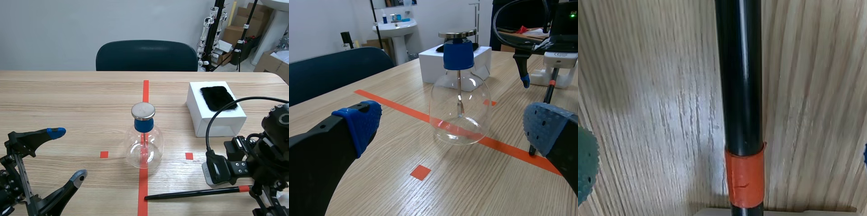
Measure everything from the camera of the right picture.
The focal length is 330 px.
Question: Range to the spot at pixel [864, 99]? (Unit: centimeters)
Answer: Approximately 11.3 cm.

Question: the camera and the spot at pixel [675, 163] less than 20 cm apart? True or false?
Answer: true

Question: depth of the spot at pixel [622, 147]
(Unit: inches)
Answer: I'd say 5.5 in.

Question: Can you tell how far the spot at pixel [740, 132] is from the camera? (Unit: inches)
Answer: 3.7 in or so.

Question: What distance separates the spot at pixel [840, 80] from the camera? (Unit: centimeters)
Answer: 11.0 cm.

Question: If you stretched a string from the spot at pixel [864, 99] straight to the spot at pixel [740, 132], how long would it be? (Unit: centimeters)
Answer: That's roughly 5.0 cm.

